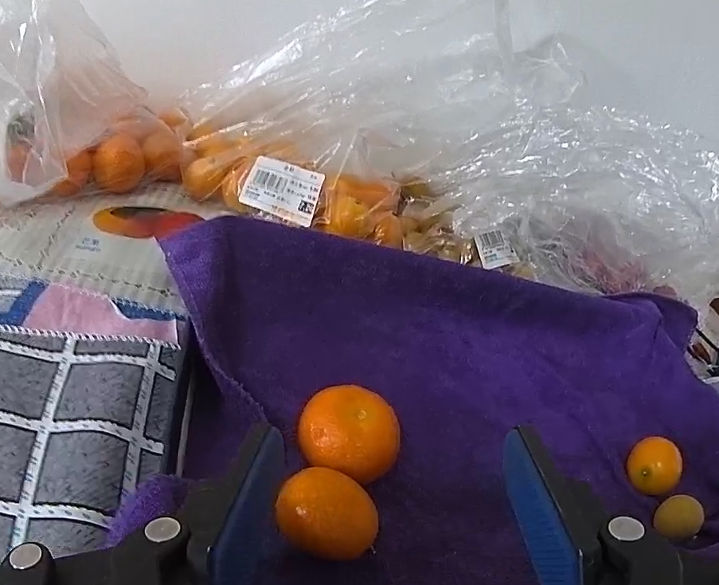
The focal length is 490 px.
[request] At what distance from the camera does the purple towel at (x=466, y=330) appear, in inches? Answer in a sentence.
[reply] The distance from the camera to the purple towel at (x=466, y=330) is 11.8 in.
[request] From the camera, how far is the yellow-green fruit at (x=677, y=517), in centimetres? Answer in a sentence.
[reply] From the viewpoint of this photo, the yellow-green fruit at (x=677, y=517) is 19.3 cm away.
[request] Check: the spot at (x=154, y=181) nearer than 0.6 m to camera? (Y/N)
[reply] Y.
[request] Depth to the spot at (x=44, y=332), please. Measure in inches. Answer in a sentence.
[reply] The z-distance from the camera to the spot at (x=44, y=332) is 7.7 in.
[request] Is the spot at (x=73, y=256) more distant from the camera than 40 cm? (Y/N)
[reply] N.
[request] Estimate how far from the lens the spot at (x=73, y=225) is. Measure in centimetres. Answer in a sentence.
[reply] From the viewpoint of this photo, the spot at (x=73, y=225) is 26.8 cm away.
